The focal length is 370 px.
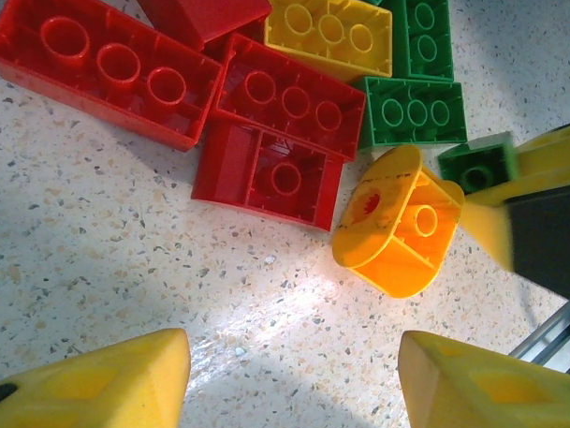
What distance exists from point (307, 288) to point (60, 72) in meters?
0.13

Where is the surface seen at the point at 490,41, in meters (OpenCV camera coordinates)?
(0.136, -0.113, 0.237)

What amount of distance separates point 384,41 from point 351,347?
149 mm

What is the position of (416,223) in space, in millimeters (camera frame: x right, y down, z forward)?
(56, 4, 153)

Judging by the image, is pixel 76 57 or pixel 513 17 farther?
pixel 513 17

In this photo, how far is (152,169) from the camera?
144mm

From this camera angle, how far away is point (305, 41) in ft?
0.50

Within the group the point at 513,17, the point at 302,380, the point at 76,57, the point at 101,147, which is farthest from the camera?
the point at 513,17

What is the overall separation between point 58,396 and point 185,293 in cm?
8.6

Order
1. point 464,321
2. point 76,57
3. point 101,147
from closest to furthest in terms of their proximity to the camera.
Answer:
point 76,57, point 101,147, point 464,321

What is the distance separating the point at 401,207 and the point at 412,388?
0.248ft

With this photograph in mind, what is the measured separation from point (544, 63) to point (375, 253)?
233mm

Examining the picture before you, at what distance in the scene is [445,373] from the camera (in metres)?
0.07

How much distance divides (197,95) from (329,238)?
9.0 cm

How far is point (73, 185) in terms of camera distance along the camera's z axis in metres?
0.13

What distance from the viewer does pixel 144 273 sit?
0.464ft

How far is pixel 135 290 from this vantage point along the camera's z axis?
0.458 ft

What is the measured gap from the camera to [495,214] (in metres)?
0.15

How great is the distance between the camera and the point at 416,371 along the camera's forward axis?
3.14 inches

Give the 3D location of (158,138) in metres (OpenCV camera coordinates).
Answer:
(-0.046, -0.028, 0.134)

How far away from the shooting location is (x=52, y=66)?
11.2 cm

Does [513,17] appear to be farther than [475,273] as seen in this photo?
Yes

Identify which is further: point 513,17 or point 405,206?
point 513,17
